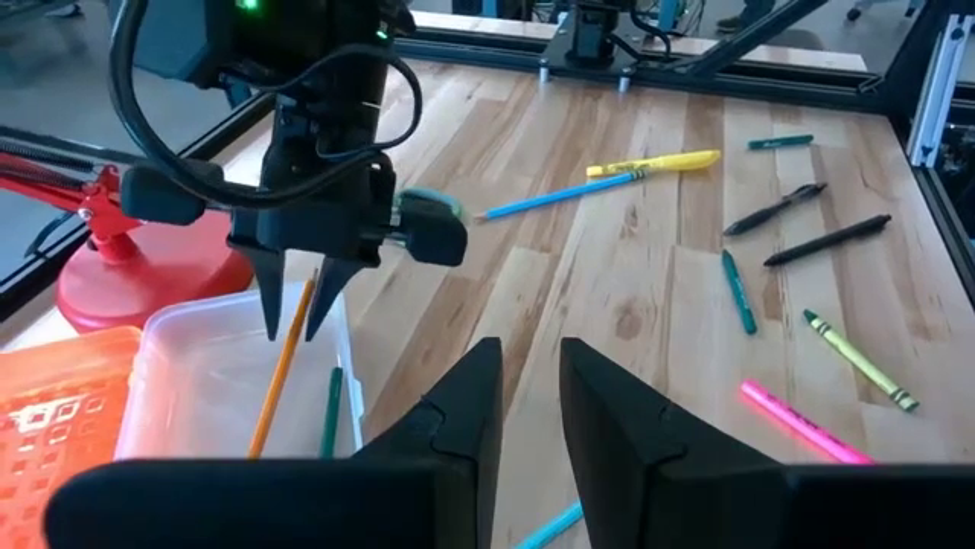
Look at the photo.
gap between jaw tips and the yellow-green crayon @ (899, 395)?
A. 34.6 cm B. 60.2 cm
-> A. 34.6 cm
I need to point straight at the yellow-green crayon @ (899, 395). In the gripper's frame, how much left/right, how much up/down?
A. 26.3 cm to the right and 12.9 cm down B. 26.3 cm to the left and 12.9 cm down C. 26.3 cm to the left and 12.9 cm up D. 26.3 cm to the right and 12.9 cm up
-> A. 26.3 cm to the right and 12.9 cm down
